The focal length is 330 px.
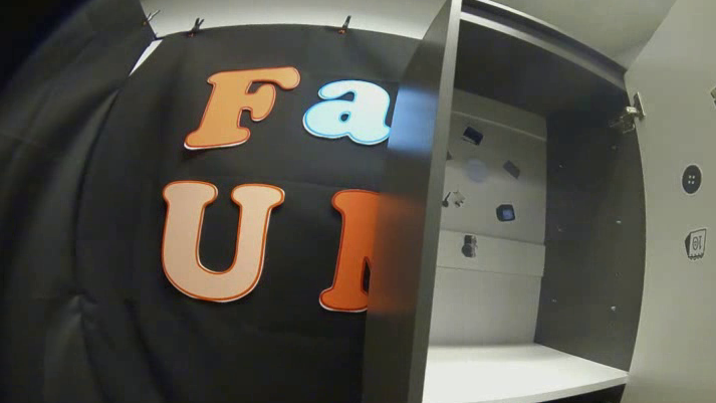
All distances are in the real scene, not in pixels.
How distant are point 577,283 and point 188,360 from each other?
2.908 ft

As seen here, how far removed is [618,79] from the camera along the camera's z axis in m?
0.427

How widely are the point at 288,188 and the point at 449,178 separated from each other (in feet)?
1.203

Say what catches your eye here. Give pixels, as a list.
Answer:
- cabinet (401, 304)

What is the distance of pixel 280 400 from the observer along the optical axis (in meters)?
0.611

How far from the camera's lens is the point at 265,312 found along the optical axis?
667 mm

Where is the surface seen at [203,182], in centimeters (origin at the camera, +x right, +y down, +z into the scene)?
(-38.8, -7.3, 74.4)

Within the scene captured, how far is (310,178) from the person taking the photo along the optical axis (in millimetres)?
772

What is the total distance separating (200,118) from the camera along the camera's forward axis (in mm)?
793

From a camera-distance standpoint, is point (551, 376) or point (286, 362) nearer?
point (551, 376)

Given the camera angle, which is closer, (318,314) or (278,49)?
(318,314)

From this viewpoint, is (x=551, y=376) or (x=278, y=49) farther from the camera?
(x=278, y=49)

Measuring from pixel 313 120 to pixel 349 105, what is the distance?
109 mm

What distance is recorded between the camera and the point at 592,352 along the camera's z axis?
363 millimetres

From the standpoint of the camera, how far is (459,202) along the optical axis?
614 mm

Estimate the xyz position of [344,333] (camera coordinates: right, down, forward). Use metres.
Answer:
(-0.039, 0.330, 0.666)

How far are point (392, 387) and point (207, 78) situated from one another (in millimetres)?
984

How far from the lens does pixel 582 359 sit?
37.5cm
